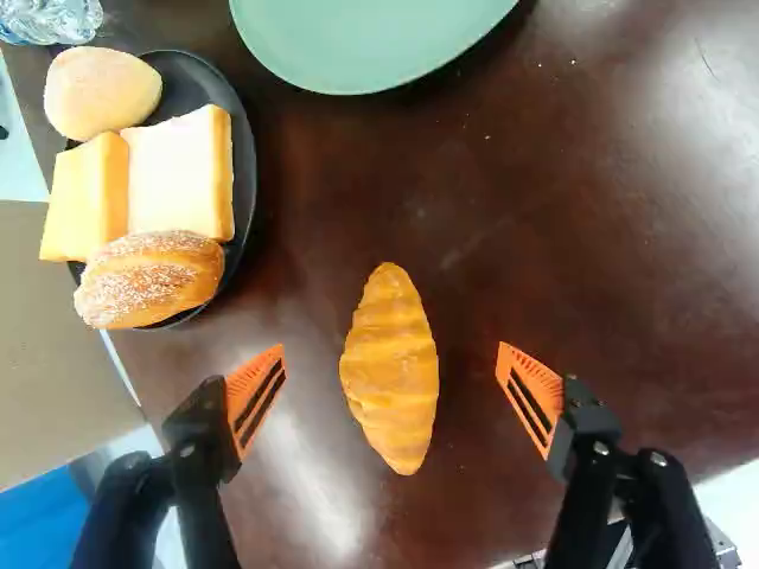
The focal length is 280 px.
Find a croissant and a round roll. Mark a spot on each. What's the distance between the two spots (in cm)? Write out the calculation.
Croissant: at (388, 362), depth ~ 17.2 cm
Round roll: at (146, 277), depth ~ 19.1 cm
Offset in the image plane ~ 17.3 cm
Depth offset = 19.1 - 17.2 = 1.9 cm
Total distance = sqrt(offset in the image plane**2 + depth offset**2) = sqrt(17.3**2 + 1.9**2) = 17.4 cm
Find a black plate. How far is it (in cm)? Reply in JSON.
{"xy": [193, 83], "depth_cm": 24.6}
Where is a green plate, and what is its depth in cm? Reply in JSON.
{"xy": [327, 46], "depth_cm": 21.5}
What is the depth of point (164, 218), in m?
0.240
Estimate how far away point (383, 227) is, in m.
0.213
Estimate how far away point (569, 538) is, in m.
0.079
